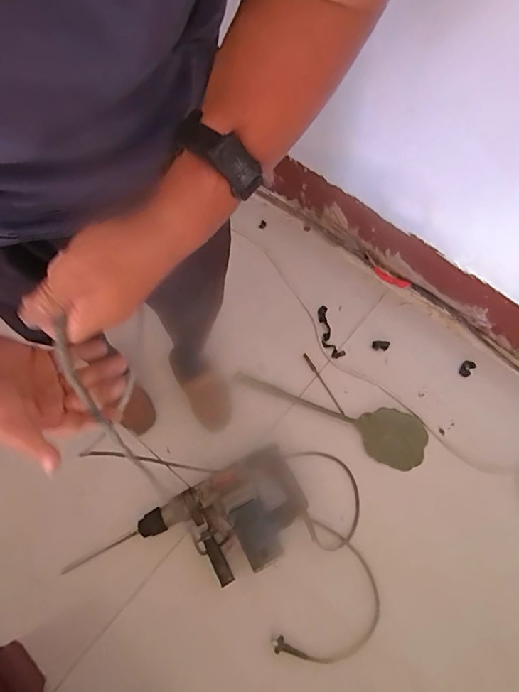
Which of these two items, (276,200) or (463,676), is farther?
(276,200)

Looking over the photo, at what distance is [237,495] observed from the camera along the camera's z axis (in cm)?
95.9

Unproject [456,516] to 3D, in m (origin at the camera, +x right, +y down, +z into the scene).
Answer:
(0.454, 0.393, 0.996)

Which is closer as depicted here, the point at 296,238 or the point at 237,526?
the point at 237,526

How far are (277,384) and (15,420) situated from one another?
2.709ft

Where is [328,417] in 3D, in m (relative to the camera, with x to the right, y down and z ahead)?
(0.178, 0.183, 1.105)

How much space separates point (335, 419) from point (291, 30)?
3.047 feet

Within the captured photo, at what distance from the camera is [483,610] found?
0.914m

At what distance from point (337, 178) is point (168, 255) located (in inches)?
37.26

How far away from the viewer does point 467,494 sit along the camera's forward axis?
3.344ft

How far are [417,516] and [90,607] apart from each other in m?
0.749

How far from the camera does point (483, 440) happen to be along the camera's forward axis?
3.543 feet

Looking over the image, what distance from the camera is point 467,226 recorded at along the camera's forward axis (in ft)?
3.327

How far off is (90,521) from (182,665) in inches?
14.85

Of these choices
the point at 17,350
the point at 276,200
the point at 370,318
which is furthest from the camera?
the point at 276,200

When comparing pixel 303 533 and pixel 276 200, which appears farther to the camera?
pixel 276 200

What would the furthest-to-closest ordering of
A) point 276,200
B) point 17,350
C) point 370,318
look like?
1. point 276,200
2. point 370,318
3. point 17,350

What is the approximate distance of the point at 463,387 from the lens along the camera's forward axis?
1140mm

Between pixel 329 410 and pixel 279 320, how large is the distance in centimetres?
28.2

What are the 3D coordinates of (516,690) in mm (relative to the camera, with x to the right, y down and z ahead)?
(511, 685, 858)

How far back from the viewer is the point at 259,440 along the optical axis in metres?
1.025

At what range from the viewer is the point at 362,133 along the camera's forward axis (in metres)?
1.011

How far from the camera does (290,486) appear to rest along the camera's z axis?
0.960 meters
